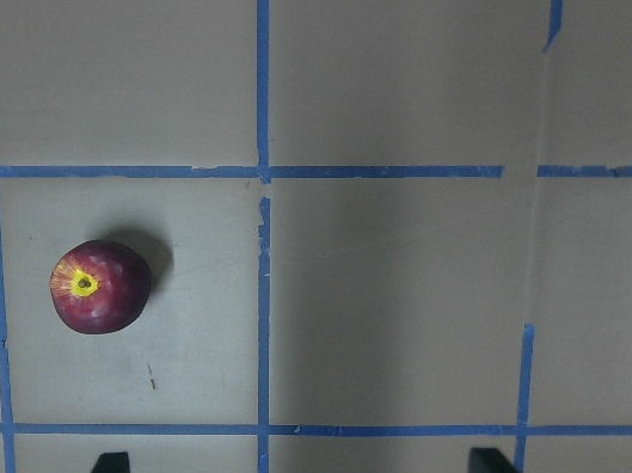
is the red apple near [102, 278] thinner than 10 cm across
yes
